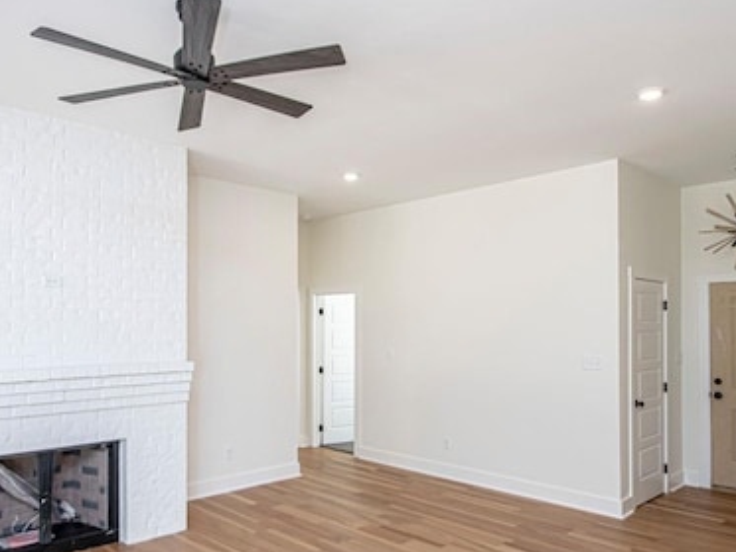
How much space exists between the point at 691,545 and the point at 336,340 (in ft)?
14.5

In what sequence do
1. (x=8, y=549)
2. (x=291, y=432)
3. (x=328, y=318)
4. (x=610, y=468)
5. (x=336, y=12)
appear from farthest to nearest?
(x=328, y=318), (x=291, y=432), (x=610, y=468), (x=8, y=549), (x=336, y=12)

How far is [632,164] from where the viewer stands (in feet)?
17.7

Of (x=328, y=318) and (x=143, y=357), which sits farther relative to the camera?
(x=328, y=318)

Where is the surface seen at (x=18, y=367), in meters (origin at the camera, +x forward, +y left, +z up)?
(3.56, 2.27, -0.60)

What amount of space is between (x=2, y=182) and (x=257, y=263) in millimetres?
2609

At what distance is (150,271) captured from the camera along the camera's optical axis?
434 centimetres

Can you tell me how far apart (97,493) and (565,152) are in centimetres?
447

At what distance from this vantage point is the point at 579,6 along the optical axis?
9.08 ft

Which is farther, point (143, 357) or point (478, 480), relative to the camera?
point (478, 480)

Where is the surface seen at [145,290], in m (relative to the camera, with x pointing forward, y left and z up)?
(4.29, 1.69, -0.12)

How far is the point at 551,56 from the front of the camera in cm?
323

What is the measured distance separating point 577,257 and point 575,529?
2.26 meters

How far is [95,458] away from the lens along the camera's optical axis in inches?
161

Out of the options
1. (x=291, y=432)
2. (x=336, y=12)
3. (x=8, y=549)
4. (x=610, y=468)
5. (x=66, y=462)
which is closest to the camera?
(x=336, y=12)

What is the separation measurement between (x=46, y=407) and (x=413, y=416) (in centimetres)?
390

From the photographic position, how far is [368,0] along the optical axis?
8.61ft

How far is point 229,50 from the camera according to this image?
294cm

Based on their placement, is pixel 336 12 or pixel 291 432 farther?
pixel 291 432

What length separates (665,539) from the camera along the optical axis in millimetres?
4557

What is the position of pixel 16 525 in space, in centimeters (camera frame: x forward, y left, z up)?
(369, 242, -172)

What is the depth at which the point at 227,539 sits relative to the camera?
4137 mm

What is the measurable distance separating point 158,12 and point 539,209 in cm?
398
